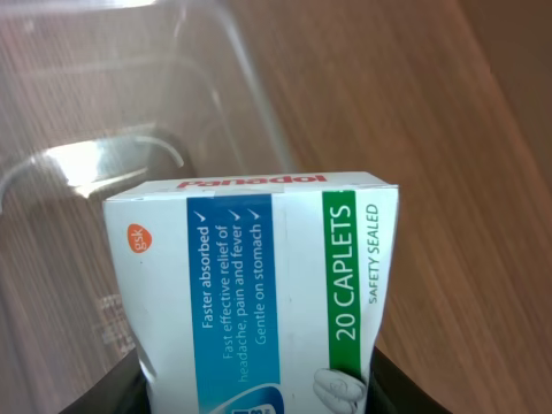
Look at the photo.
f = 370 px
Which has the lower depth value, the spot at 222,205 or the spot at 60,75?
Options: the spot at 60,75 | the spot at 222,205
the spot at 222,205
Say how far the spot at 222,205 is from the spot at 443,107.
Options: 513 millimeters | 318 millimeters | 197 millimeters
318 millimeters
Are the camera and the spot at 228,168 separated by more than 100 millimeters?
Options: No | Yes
Yes
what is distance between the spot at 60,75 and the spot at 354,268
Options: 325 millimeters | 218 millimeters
218 millimeters
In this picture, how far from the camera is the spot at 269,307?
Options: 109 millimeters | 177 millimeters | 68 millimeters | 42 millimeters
68 millimeters
